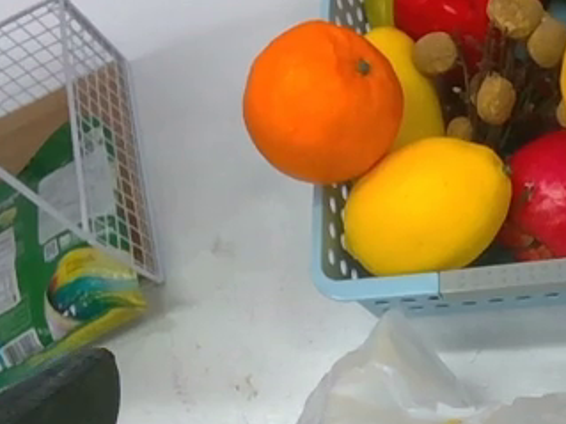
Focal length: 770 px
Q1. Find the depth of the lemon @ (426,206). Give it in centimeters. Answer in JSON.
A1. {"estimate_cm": 35.5}

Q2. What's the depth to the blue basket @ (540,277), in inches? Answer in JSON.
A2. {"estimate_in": 13.2}

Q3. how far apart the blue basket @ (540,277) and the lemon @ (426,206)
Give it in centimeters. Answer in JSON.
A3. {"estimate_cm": 6.1}

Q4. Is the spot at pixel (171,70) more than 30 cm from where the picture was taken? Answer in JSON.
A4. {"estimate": true}

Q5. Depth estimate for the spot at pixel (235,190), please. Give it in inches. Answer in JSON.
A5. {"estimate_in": 21.0}

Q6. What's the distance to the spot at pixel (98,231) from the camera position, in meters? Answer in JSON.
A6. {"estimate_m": 0.511}

